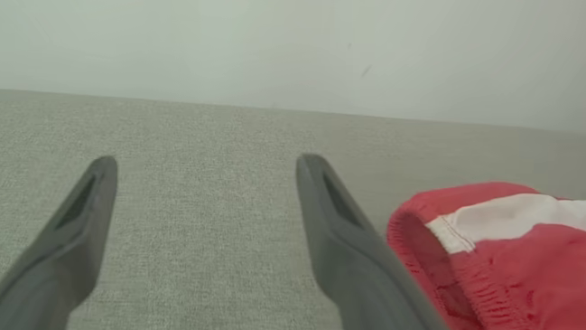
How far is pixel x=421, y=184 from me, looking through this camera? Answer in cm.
36 cm

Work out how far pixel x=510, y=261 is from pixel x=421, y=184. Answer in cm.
13 cm

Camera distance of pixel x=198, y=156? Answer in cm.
33 cm

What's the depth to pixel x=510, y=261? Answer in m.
0.23 m

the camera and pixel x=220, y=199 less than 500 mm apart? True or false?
true

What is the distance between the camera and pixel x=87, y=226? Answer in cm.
8 cm

